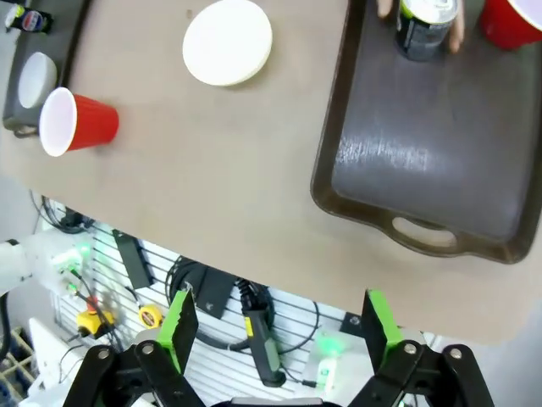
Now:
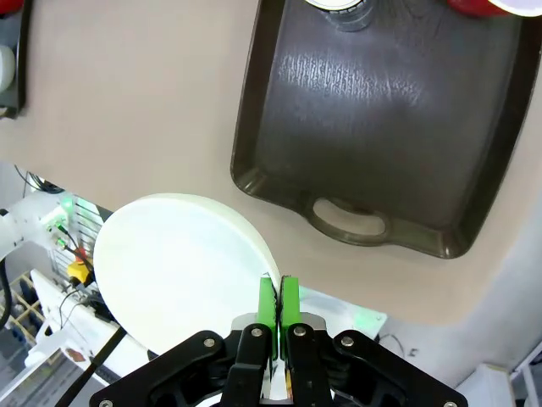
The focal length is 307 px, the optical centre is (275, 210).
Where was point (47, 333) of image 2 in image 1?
[41, 387]
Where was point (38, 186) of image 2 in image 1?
[52, 223]
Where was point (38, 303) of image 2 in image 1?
[27, 360]
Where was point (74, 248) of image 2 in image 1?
[87, 295]
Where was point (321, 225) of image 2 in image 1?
[400, 238]
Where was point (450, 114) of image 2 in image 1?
[501, 132]
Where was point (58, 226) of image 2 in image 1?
[70, 270]
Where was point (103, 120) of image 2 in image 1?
[158, 142]
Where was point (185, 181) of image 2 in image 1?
[250, 206]
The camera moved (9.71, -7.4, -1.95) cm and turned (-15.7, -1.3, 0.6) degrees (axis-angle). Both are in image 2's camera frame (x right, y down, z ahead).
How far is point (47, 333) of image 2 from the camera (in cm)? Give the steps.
Match in image 1: (41, 387)
Lens distortion: too large to triangulate
Depth by eye: about 93.6 cm
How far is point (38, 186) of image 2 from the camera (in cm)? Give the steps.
Match in image 1: (52, 223)
Lens distortion: too large to triangulate
Depth by eye: about 70.1 cm
